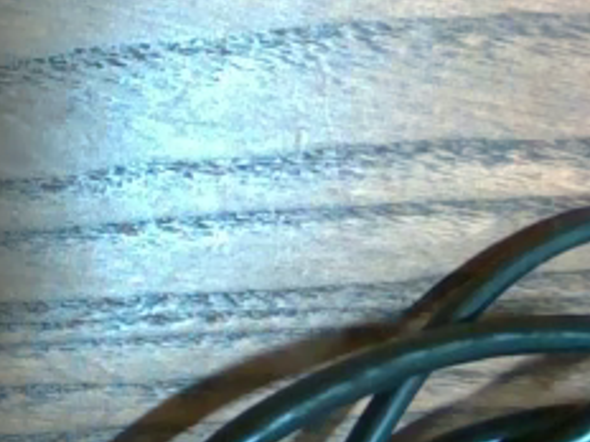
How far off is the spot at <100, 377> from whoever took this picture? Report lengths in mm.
94 mm
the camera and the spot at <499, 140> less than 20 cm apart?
yes
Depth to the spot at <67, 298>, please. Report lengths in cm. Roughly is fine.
9 cm
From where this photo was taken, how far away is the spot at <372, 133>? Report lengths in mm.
106 mm
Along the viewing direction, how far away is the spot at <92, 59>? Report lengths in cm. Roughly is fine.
9 cm
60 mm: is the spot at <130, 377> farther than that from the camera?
yes
